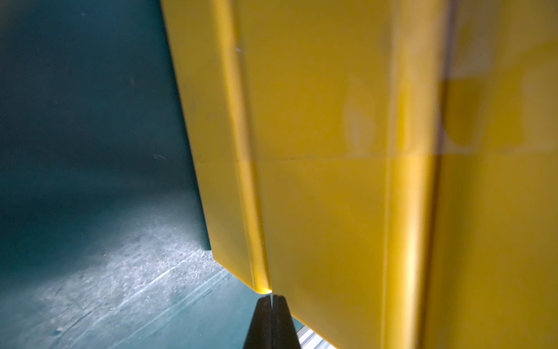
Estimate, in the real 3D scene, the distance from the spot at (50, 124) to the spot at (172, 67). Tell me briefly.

I get 3 in.

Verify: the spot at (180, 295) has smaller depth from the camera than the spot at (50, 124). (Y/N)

N

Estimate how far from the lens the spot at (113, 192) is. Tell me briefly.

The camera is 5 in from the spot at (113, 192).

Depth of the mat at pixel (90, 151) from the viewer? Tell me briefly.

Close to 4 in.

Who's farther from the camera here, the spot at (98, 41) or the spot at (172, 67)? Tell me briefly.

The spot at (172, 67) is deeper.

